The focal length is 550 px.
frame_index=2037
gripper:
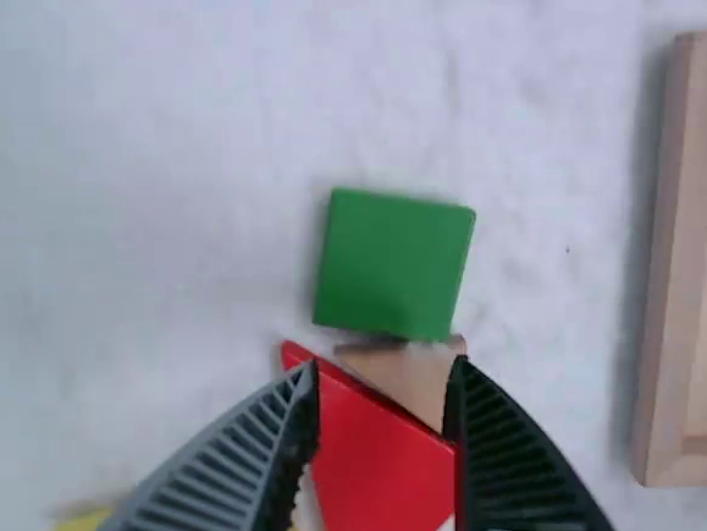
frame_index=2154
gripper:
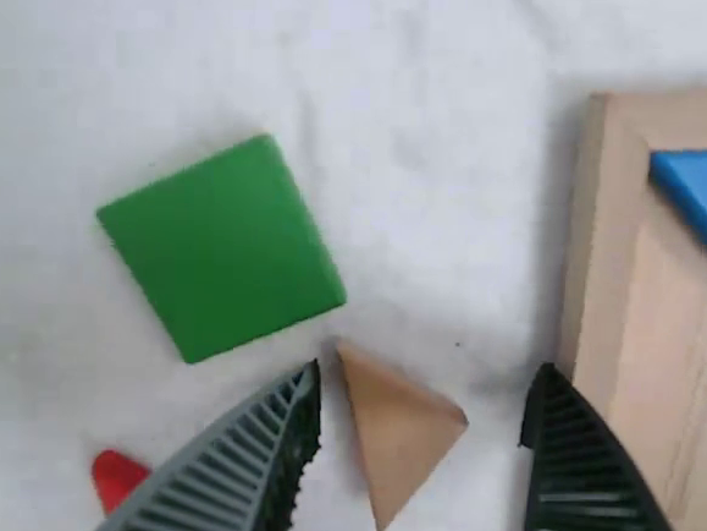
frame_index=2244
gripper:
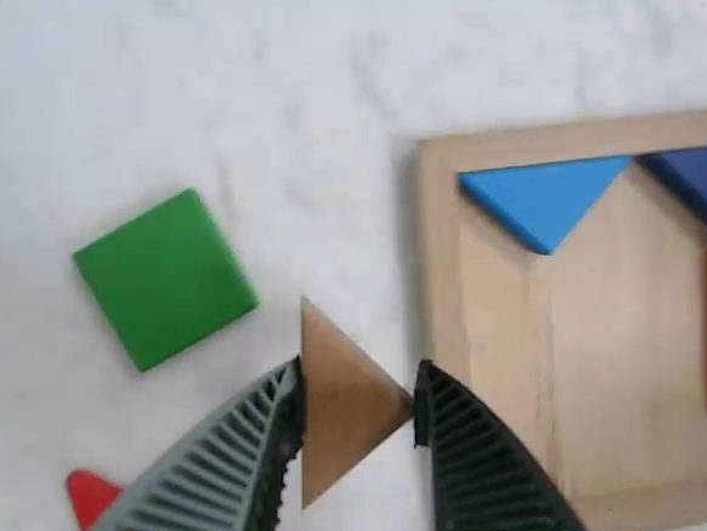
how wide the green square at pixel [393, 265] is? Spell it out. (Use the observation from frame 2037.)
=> Four centimetres
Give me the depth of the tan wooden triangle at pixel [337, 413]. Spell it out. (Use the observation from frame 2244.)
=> Eleven centimetres
